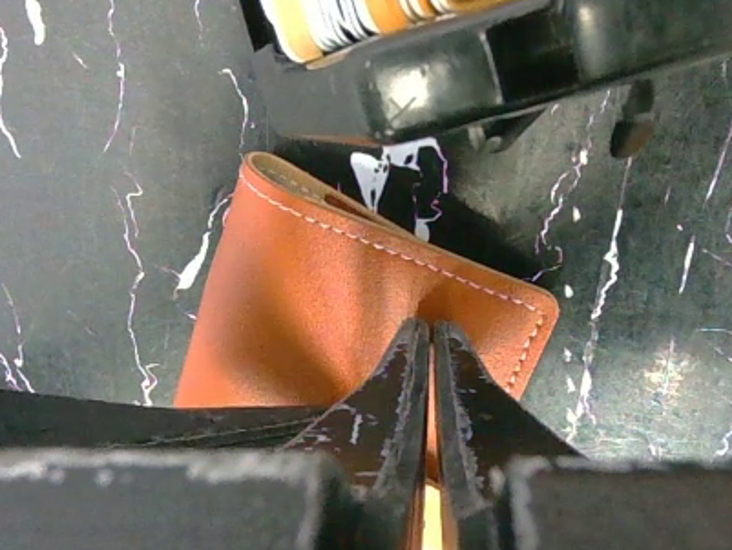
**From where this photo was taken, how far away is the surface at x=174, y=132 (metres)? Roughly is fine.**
Roughly 0.17 m from the viewpoint.

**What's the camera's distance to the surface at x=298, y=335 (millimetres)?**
Approximately 161 mm.

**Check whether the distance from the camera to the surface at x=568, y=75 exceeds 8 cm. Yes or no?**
No.

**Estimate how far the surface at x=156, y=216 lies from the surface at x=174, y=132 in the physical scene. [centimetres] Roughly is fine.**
I get 2 cm.

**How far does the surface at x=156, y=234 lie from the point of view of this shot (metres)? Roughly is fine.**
That's 0.19 m.

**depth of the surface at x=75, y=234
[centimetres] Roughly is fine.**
It's 20 cm away.

